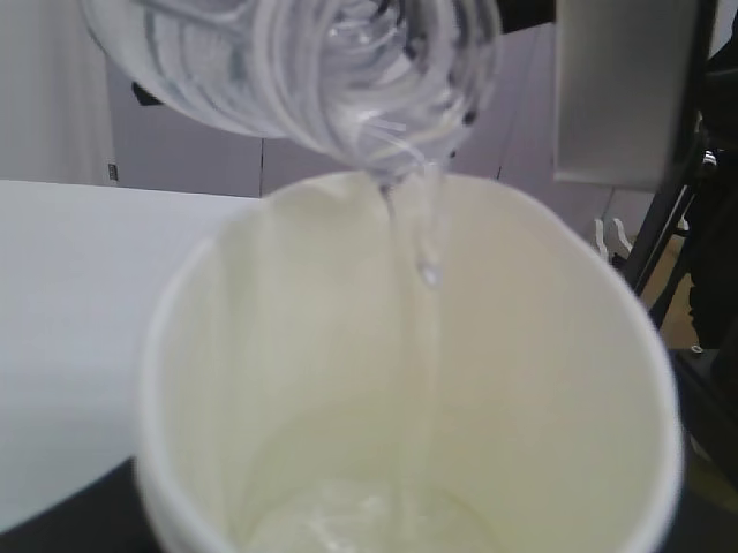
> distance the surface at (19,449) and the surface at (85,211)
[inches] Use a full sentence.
As the crow flies, the surface at (19,449) to the surface at (85,211) is 9 inches.
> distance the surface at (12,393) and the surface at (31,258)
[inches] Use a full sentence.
As the crow flies, the surface at (12,393) to the surface at (31,258) is 5 inches.
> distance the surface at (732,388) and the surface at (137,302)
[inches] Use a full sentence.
As the crow flies, the surface at (732,388) to the surface at (137,302) is 14 inches.
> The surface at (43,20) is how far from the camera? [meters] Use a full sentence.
The surface at (43,20) appears at a camera distance of 1.09 meters.
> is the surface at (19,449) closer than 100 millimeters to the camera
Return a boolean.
false
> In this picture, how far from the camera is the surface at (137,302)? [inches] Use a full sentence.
The camera sees the surface at (137,302) at a depth of 14 inches.
